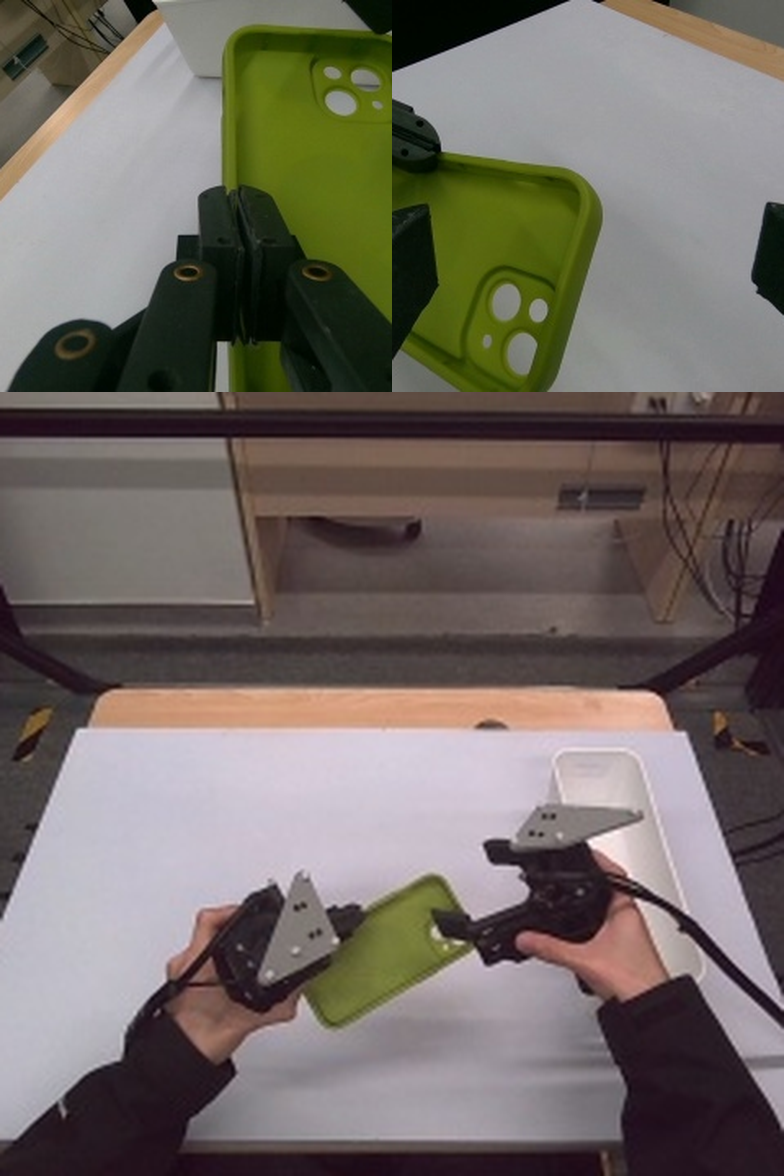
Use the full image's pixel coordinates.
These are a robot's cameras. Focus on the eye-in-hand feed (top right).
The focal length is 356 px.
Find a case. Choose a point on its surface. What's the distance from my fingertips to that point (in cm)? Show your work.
Where the fingertips would meet: at (588, 222), depth ~ 11.2 cm
Case: at (486, 252), depth ~ 13.4 cm
Forward = object depth - fingertip depth = 13.4 - 11.2 = 2.2 cm
Right of the fingertips ~ -3.7 cm
Down from the fingertips ~ 1.3 cm
Straight-line distance = sqrt(forward**2 + right**2 + down**2) = sqrt(2.2**2 + (-3.7)**2 + 1.3**2) = 4.5 cm
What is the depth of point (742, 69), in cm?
39.5
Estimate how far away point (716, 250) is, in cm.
25.3
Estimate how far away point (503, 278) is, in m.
0.127
